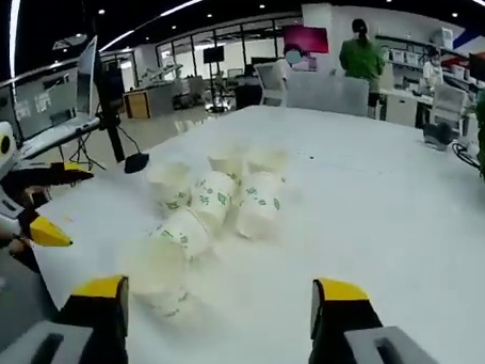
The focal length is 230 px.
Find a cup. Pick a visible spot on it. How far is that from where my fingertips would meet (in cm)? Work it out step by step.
Where the fingertips would meet: at (236, 264), depth ≈ 12.8 cm
Cup: at (215, 188), depth ≈ 34.7 cm
Ahead = object depth − fingertip depth = 34.7 − 12.8 = 21.9 cm
Right of the fingertips ≈ -1.5 cm
Down from the fingertips ≈ -3.1 cm
Total distance = √(ahead² + right² + down²) = √(21.9² + (-1.5)² + (-3.1)²) = 22.2 cm
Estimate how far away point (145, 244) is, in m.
0.217
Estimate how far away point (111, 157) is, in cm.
308.3
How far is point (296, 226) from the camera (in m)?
0.335
